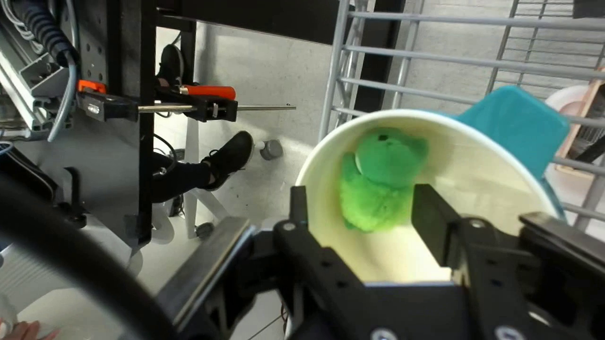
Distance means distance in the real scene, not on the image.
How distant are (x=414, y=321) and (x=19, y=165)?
564 mm

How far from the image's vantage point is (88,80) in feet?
1.130

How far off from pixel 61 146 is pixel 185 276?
46.1cm

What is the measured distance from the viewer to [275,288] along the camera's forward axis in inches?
3.68

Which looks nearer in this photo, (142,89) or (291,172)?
(142,89)

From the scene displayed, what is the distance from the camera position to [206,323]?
0.089 meters

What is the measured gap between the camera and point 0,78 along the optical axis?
401 millimetres

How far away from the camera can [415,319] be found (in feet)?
0.275

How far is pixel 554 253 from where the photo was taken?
110mm

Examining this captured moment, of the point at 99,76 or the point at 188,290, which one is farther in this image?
the point at 99,76

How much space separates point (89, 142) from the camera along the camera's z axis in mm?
402

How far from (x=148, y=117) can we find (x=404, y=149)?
0.841 feet

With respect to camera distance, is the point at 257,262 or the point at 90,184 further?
the point at 90,184

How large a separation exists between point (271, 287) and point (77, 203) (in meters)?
0.466

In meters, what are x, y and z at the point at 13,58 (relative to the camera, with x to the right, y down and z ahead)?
(-0.341, -0.133, 0.408)

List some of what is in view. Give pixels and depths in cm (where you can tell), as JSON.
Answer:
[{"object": "dark shoe", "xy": [230, 158]}, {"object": "orange-handled clamp", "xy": [212, 108], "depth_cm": 35.4}]

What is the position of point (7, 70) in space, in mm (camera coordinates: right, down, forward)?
(-337, -115, 394)

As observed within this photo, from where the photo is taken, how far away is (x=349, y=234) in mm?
194
